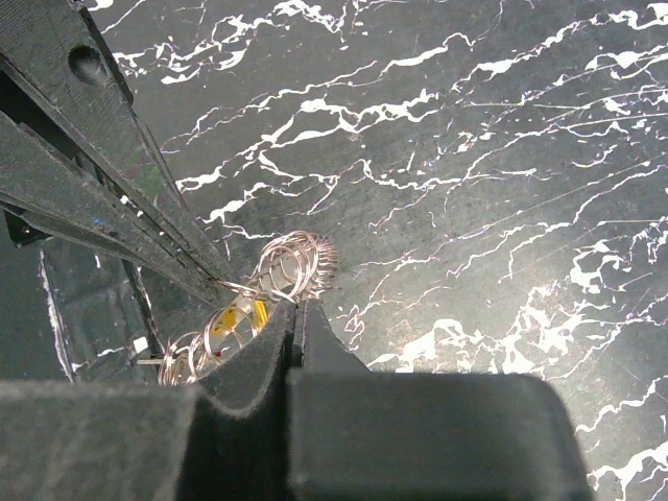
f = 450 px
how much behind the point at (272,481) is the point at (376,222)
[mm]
about 300 mm
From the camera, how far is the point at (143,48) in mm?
about 413 mm
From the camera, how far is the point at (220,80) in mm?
about 400 mm
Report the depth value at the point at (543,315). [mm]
about 338 mm
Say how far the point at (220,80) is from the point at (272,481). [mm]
about 396 mm
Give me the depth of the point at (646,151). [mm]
about 369 mm
